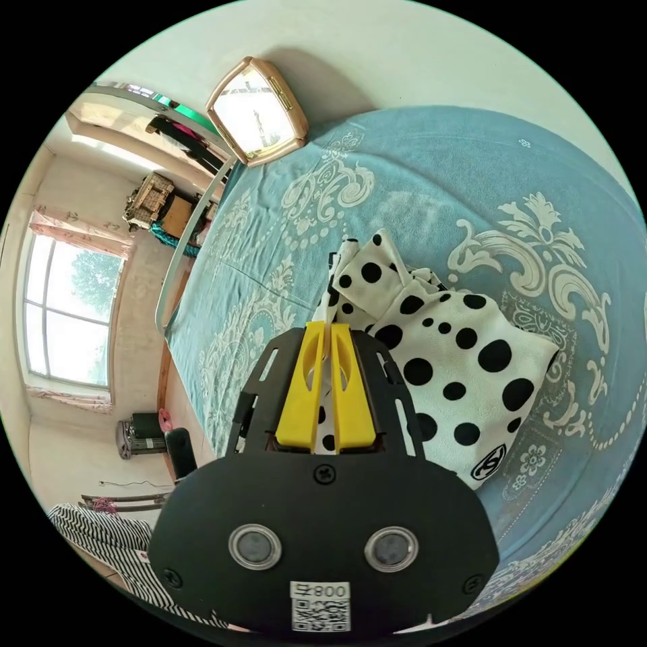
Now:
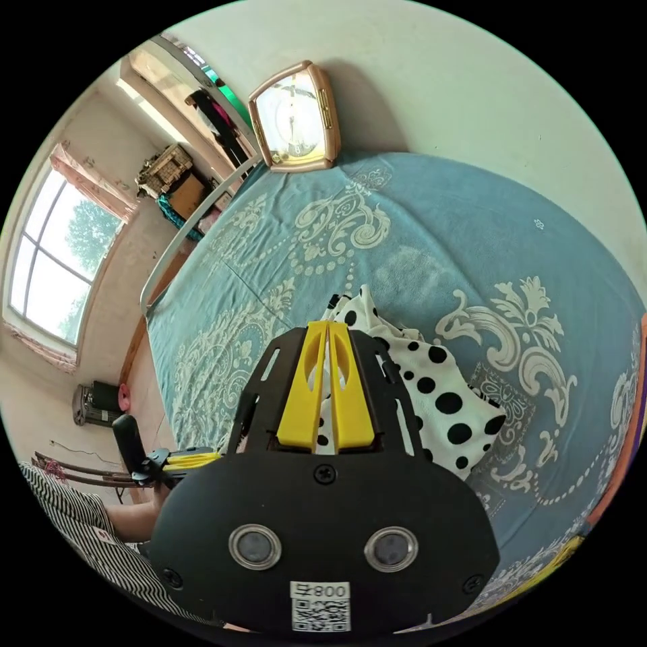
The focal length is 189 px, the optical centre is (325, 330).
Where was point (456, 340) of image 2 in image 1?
[473, 272]
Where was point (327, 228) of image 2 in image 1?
[313, 199]
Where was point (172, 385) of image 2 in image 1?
[199, 392]
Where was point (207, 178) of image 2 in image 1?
[192, 195]
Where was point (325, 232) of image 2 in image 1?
[311, 203]
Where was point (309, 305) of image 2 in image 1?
[310, 276]
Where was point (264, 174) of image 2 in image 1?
[243, 172]
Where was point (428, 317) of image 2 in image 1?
[436, 253]
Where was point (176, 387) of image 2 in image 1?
[203, 393]
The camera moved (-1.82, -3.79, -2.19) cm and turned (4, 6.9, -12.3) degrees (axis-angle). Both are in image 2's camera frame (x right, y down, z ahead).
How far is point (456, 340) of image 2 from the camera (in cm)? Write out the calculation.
Match in image 1: (473, 272)
Lens distortion: too large to triangulate
Depth by eye: about 25.0 cm
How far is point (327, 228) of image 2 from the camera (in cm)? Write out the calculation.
Match in image 1: (313, 199)
Lens distortion: too large to triangulate
Depth by eye: about 43.6 cm
